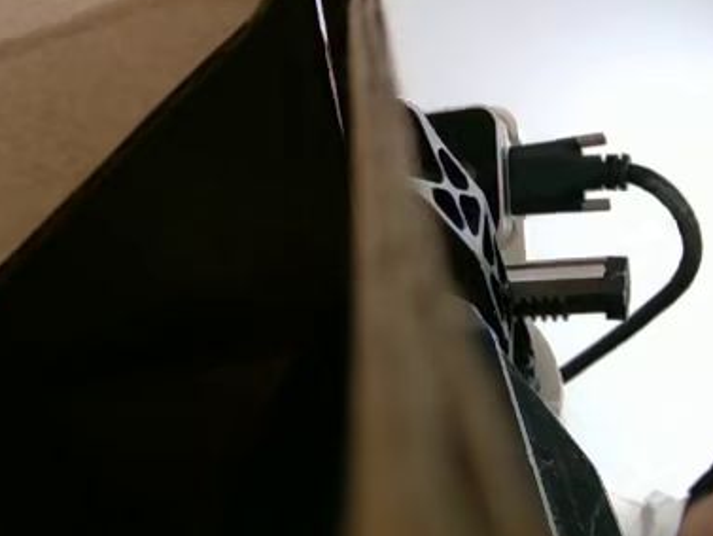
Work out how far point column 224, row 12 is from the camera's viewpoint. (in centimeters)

roughly 5.9 centimeters

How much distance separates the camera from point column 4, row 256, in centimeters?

roughly 5.2 centimeters

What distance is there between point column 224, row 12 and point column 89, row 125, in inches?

roughly 0.6 inches

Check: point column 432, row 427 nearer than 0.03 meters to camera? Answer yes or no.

no

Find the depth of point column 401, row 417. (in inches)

roughly 2.4 inches

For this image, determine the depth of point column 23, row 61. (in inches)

roughly 2.4 inches

